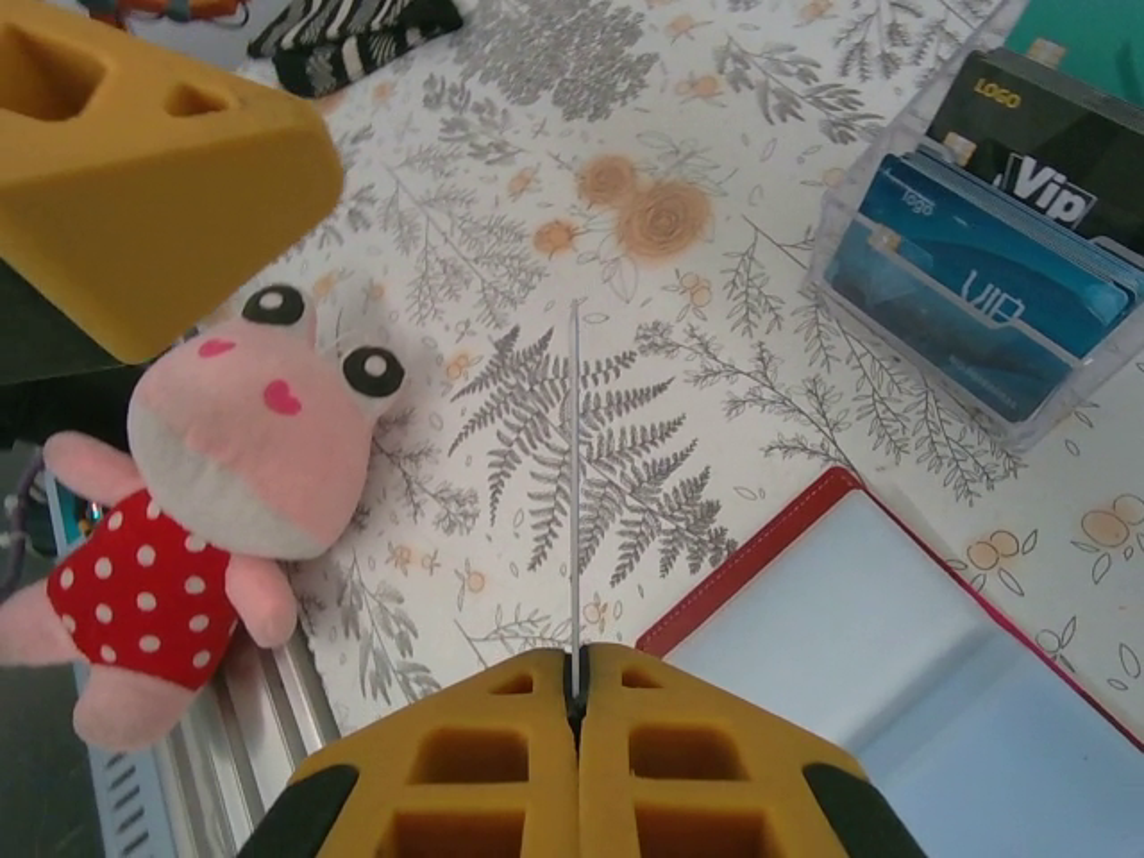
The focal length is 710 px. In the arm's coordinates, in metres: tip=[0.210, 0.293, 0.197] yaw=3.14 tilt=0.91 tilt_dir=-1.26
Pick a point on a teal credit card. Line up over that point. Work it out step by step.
Teal credit card: at (1091, 40)
Going straight down, the gripper lands at: (767, 704)
Error right in the image ≈ 0.132 m
Error up in the image ≈ 0.195 m
Image right, in the arm's axes = (cos(yaw), sin(yaw)) = (cos(3.14), sin(3.14)) = (-1.000, 0.002)
Image up, in the arm's axes = (-sin(yaw), cos(yaw)) = (-0.002, -1.000)
Move = error right × image right + error up × image up = 0.132 × (-1.000, 0.002) + 0.195 × (-0.002, -1.000) = (-0.132, -0.195) m
Goal = tip + move = (0.210, 0.293) + (-0.132, -0.195) = (0.078, 0.098) m
Distance to move = √((-0.132)² + (-0.195)²) = 0.235 m
Already lined up (within 0.02 m)? 0.235 ≥ 0.02, so no
